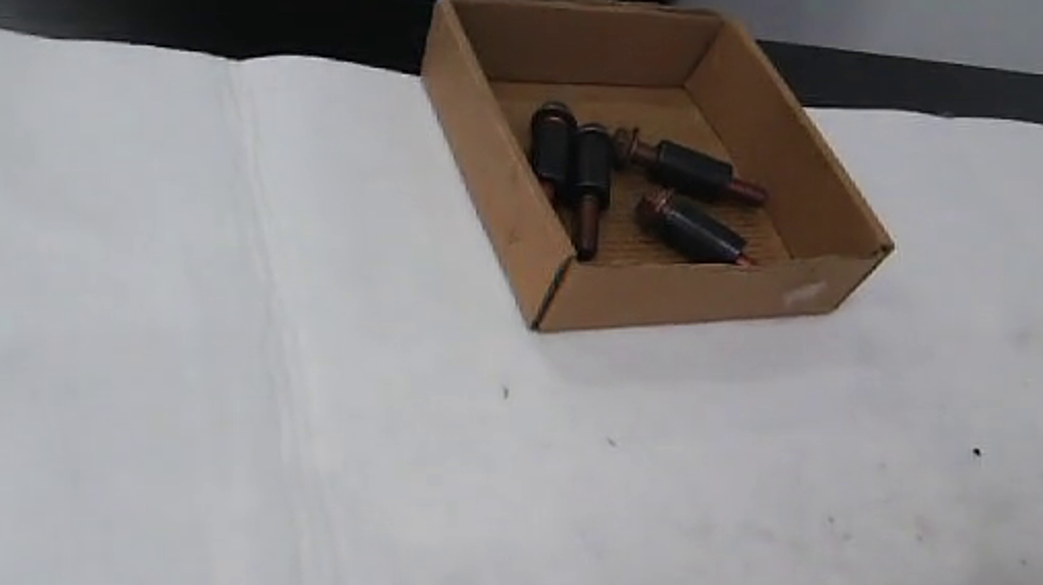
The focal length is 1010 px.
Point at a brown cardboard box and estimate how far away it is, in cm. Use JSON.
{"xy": [683, 77], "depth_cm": 50.7}
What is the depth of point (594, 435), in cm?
36.5
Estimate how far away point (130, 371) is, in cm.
32.5
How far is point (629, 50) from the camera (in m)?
0.48
